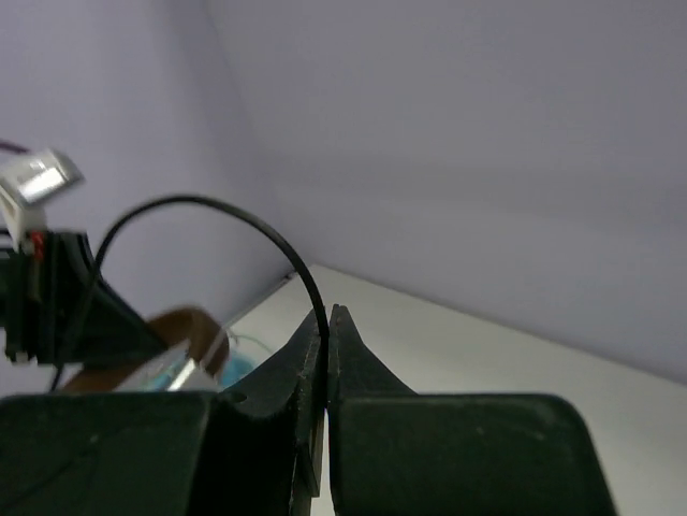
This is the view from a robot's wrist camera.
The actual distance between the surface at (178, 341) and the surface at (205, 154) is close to 0.59 meters.
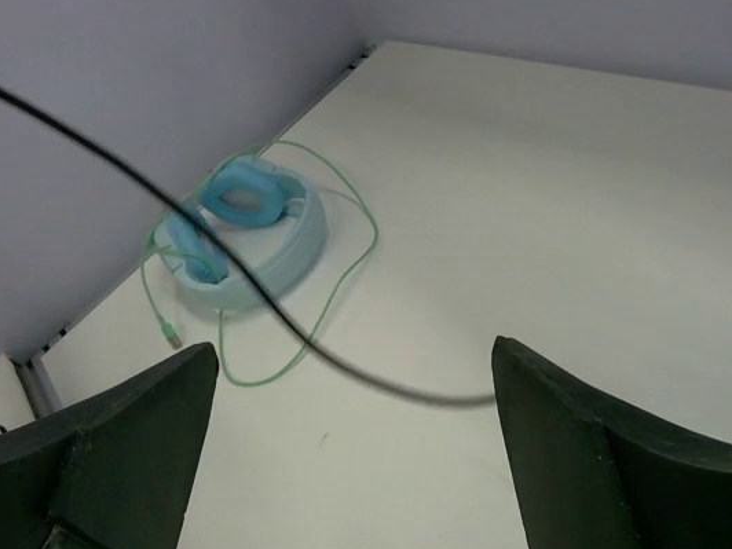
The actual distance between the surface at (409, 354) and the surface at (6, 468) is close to 0.43 meters.
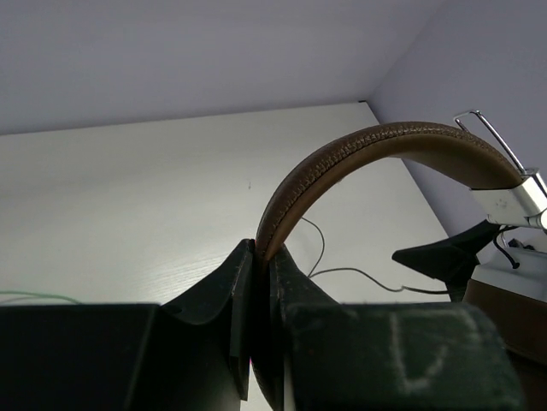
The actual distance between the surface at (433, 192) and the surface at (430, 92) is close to 0.25 meters.
